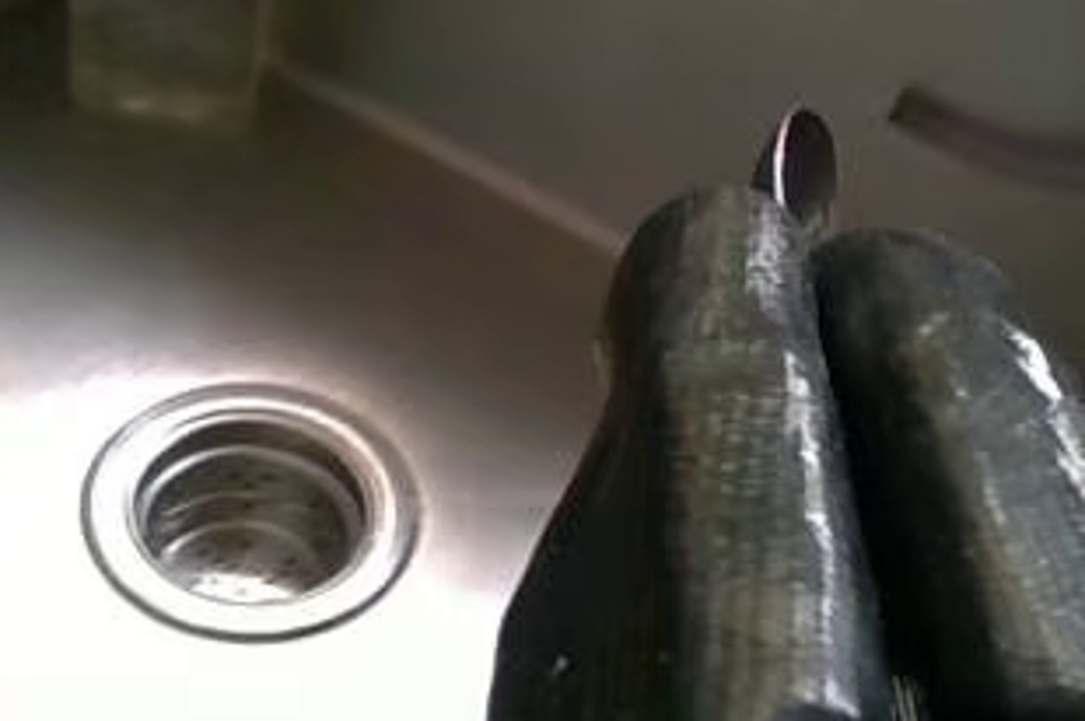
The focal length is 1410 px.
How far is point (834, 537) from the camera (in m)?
0.061
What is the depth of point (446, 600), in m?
0.454
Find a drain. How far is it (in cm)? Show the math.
Position in the image: (243, 509)
Endpoints: (85, 511), (411, 511)
Size in pixels = 411 - 85 = 326 px
Real size ≈ 10.3 cm
Distance = focal length × real size / size in pixels = 1410 × 10.3 / 326 = 44.5 cm
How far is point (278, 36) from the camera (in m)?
0.603
